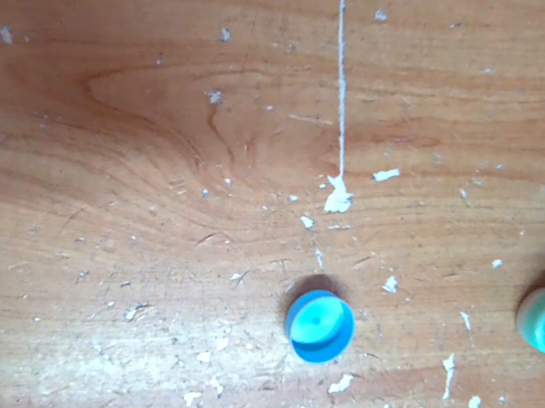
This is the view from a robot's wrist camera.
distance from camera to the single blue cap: 17 cm.
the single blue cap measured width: 3 cm.
